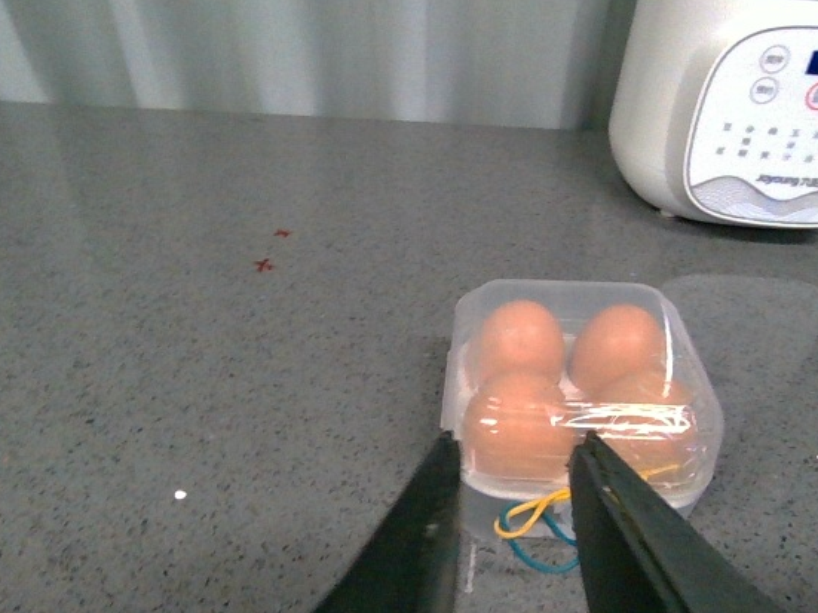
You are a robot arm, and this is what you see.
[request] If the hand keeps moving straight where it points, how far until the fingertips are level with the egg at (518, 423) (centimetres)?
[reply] 8.5
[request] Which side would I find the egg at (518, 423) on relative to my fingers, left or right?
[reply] right
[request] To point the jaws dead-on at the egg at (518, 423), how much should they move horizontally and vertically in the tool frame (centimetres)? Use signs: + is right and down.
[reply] [1.2, 6.3]
